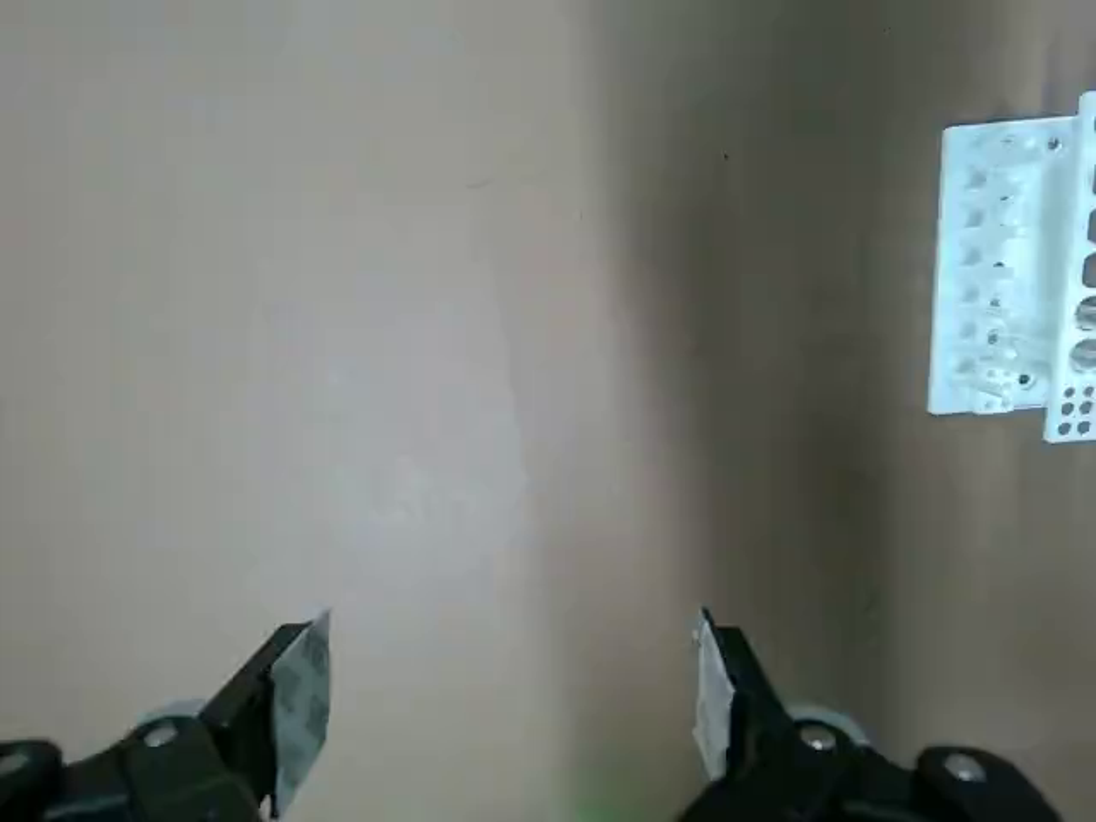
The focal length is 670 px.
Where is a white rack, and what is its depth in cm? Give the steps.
Position in the image: (1014, 303)
Endpoints: (1012, 122), (1012, 410)
Span in the image = 410 - 122 = 288 px
Real span ≈ 21.9 cm
Distance = focal length × real span / span in the image = 670 × 21.9 / 288 = 50.9 cm
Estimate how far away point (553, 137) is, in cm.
49.6
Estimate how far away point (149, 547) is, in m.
0.569
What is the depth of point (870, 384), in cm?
53.9
